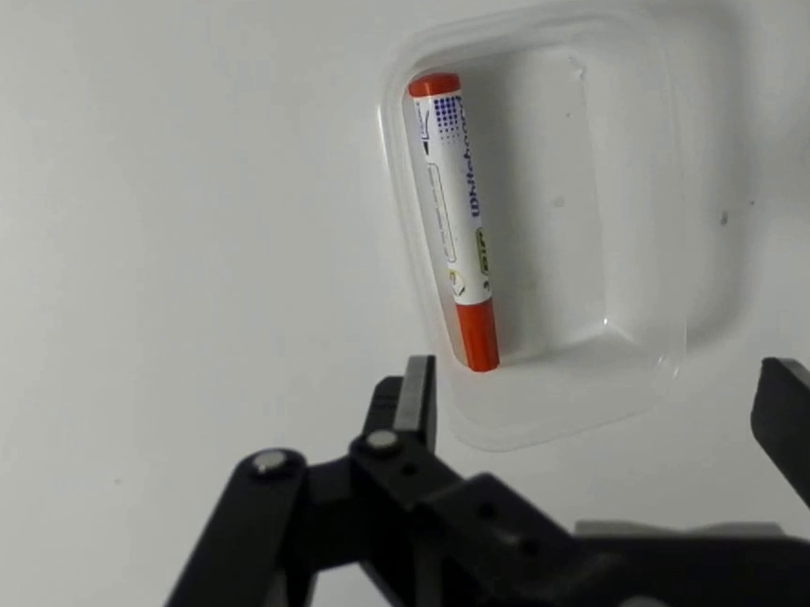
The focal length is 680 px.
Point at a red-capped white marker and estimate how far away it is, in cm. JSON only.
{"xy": [435, 90], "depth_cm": 26.8}
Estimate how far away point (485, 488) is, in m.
0.099
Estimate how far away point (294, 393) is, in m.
0.313
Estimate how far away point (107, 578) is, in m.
0.324
